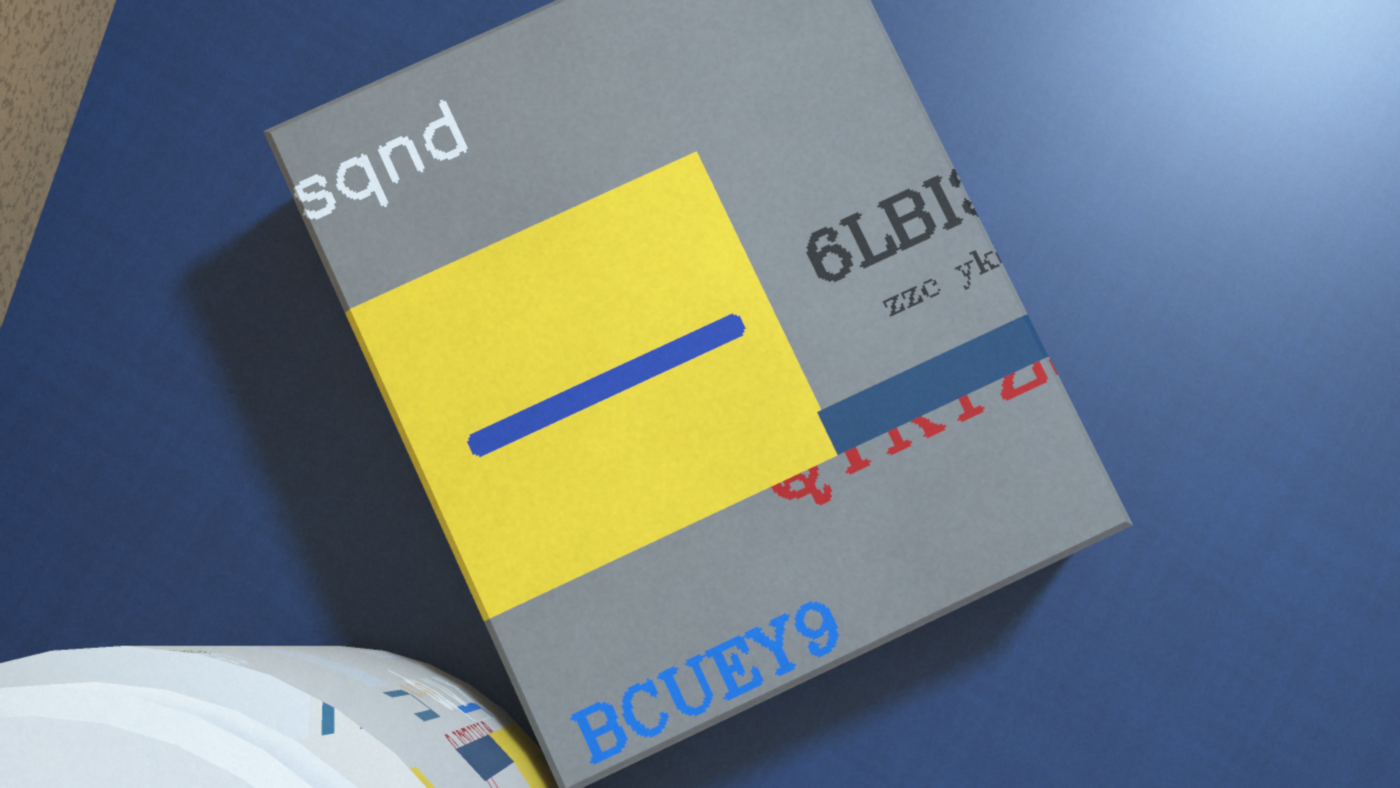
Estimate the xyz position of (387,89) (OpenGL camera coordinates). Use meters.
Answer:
(-0.038, 0.037, -0.222)

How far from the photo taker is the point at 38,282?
247 millimetres

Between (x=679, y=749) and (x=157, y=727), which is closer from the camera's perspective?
(x=157, y=727)

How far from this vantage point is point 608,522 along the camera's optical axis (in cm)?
21.5

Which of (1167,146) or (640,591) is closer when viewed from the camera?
(640,591)

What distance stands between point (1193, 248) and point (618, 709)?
0.10 metres

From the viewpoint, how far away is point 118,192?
0.25 m

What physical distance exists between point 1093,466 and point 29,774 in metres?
0.13

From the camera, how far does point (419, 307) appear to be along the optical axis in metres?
0.22

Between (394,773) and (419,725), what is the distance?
0.03 m

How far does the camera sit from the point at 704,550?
0.21 m

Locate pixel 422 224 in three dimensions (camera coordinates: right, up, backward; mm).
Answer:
(-33, 20, -220)

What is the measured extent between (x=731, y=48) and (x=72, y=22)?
8.8 centimetres

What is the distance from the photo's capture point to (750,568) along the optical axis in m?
0.21

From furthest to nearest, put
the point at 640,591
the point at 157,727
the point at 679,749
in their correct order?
the point at 679,749 > the point at 640,591 > the point at 157,727

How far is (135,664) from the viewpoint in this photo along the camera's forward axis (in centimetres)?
14.4

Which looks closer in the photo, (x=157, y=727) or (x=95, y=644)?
(x=157, y=727)

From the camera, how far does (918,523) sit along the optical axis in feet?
0.71

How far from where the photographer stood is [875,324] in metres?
0.22

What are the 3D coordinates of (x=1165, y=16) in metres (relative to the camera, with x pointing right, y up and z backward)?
(0.064, 0.052, -0.253)

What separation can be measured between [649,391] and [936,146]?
46mm

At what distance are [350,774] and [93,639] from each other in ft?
0.37

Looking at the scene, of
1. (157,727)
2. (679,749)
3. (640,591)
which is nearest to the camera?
(157,727)
